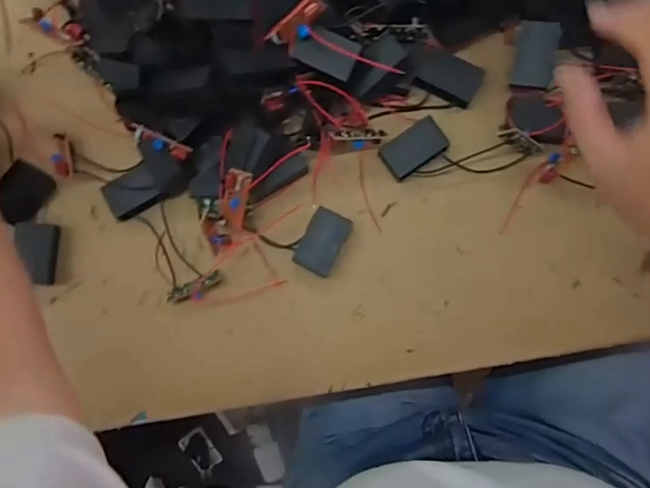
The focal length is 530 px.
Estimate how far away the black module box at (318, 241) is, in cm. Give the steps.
Edge pixels: (337, 213), (307, 270)
Physical size ~ 4.9 cm
Apparent size = sqrt((337 - 307)**2 + (270 - 213)**2) = 64 px
Depth = focal length * physical size / apparent size = 530 * 4.9 / 64 = 40.6 cm
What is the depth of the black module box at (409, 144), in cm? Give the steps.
Edge pixels: (386, 167), (441, 130)
Physical size ~ 5.1 cm
Apparent size = sqrt((441 - 386)**2 + (167 - 130)**2) = 66 px
Depth = focal length * physical size / apparent size = 530 * 5.1 / 66 = 41.0 cm
